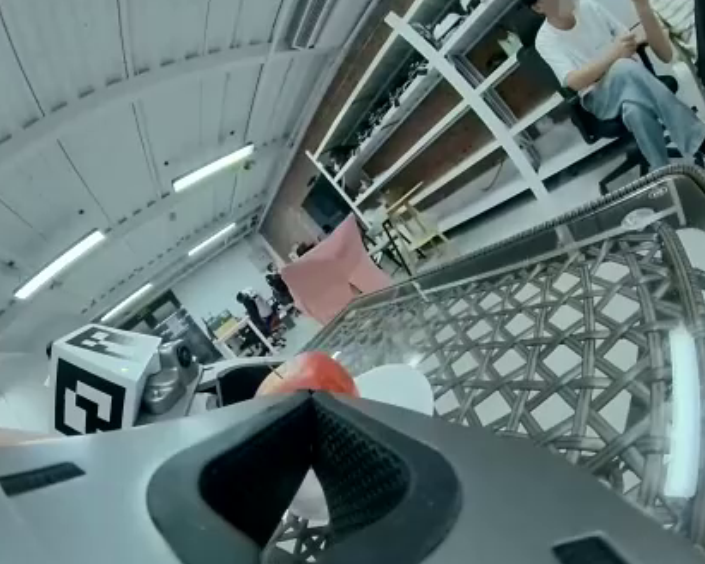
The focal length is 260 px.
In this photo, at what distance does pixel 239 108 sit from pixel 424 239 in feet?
9.176

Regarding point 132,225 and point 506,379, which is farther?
point 132,225

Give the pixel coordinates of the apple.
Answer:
[311, 374]

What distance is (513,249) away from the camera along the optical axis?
0.300m

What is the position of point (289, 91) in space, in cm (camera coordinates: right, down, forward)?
(-84.0, -273.8, 308.9)

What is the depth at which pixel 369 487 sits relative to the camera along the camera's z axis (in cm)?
7.9

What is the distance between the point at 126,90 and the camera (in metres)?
1.238

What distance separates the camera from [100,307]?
135.41 inches

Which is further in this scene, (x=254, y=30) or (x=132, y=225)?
(x=132, y=225)

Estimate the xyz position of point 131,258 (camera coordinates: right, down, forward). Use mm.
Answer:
(-3707, -359, 3420)

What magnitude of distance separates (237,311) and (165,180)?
2.592 meters

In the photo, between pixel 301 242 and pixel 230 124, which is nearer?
pixel 230 124

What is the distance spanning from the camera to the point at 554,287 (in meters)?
0.208

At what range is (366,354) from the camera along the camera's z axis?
0.377 metres

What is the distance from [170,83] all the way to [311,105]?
2.307 metres

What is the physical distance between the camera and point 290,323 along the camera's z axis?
4.980 metres

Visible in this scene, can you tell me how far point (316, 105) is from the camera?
3.357 m

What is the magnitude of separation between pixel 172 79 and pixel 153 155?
45.03 inches
